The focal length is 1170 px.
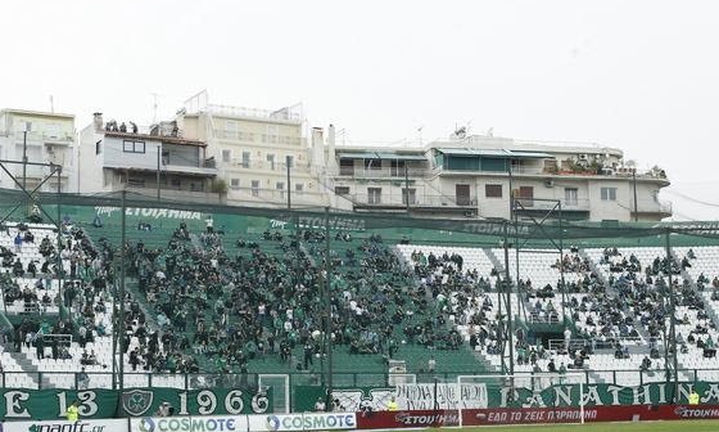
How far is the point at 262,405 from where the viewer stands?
51124mm

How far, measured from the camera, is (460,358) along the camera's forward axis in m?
66.8

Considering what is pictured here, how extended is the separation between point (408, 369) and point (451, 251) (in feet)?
51.0

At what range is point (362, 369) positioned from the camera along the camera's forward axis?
63024 millimetres

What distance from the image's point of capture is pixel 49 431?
41.3 metres

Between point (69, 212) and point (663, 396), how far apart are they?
3435 centimetres

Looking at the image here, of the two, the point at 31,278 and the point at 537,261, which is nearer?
the point at 31,278

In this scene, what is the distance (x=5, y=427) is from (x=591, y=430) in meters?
20.8

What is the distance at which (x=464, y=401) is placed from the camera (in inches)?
2069

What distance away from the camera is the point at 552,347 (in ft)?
232

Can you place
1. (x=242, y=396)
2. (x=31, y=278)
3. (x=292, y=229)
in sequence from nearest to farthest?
(x=242, y=396)
(x=31, y=278)
(x=292, y=229)

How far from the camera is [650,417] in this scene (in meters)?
56.1

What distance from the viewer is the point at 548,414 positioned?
176ft

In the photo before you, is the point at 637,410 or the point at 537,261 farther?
the point at 537,261

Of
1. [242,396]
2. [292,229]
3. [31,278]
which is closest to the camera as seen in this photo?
[242,396]

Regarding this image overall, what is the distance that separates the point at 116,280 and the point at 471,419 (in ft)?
68.2

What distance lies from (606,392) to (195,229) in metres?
27.1

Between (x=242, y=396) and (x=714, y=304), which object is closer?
(x=242, y=396)

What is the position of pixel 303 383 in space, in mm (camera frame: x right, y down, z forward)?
(-2641, 7923, 55130)

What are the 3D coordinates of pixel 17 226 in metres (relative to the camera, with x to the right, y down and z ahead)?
(-19.24, 0.62, 65.79)

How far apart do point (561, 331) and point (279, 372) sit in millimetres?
20997

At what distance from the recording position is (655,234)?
73.1 metres

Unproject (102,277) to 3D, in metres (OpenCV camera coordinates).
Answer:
(-13.89, 3.29, 63.04)
